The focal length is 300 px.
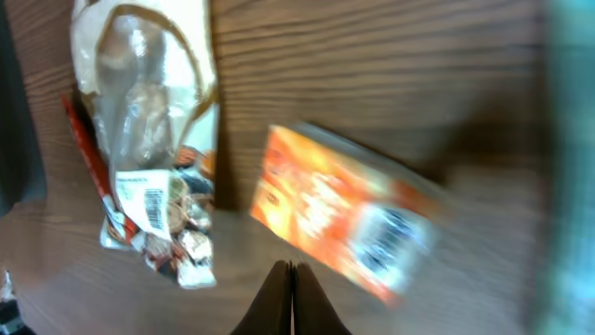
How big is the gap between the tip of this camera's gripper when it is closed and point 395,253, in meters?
0.043

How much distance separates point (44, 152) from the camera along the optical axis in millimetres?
344

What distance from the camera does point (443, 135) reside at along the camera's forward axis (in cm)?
12.1

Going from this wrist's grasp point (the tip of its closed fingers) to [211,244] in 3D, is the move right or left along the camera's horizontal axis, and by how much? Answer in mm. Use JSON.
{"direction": "left", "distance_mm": 44}

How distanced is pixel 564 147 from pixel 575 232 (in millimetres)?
26

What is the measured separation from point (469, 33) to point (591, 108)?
4.6cm

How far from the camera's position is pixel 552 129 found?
10.2cm

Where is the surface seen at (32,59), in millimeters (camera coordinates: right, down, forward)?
(-273, -111, 310)

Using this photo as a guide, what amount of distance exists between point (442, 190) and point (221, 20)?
0.144 meters

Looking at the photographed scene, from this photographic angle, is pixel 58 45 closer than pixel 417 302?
No

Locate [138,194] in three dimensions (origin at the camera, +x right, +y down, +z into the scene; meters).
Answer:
(-0.092, 0.016, 0.177)

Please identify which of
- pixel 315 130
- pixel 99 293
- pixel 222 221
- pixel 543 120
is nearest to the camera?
pixel 543 120

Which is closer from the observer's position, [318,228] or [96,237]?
[318,228]

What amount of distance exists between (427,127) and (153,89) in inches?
5.96

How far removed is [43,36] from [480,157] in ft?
1.239

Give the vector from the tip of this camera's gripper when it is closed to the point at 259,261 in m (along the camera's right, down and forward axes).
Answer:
(-0.022, 0.026, 0.098)

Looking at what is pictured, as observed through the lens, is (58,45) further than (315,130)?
Yes

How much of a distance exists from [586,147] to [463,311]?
0.084 m

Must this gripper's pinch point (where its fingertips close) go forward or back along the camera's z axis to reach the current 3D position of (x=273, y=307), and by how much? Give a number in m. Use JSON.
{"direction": "back", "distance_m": 0.030}

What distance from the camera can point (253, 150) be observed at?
0.176m

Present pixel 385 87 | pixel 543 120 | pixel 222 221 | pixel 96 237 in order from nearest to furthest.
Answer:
pixel 543 120 < pixel 385 87 < pixel 222 221 < pixel 96 237

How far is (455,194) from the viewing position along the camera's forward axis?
12.3 cm

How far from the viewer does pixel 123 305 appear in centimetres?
31.8

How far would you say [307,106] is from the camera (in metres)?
0.151

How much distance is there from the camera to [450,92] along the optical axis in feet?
0.383

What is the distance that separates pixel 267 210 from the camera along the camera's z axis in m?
0.145

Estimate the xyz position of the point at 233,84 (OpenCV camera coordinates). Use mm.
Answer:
(-35, -47, 173)
